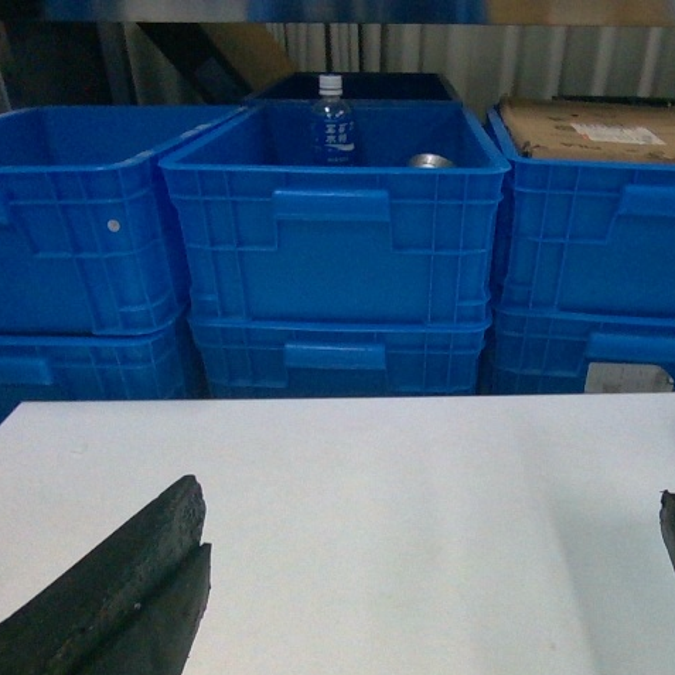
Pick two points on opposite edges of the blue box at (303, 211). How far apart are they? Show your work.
Real size ≈ 28.9 cm
Edge pixels: (178, 210), (493, 214)
Apparent size = √((493 − 178)² + (214 − 210)²) = 315 px
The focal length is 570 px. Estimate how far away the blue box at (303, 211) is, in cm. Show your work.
Distance from the camera = focal length × real size ÷ apparent size = 570 × 28.9 ÷ 315 = 52.3 cm
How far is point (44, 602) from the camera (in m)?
0.070
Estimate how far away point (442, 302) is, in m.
0.569
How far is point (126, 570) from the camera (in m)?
0.074
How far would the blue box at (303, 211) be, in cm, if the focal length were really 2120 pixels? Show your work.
Distance from the camera = focal length × real size ÷ apparent size = 2120 × 28.9 ÷ 315 = 194.5 cm
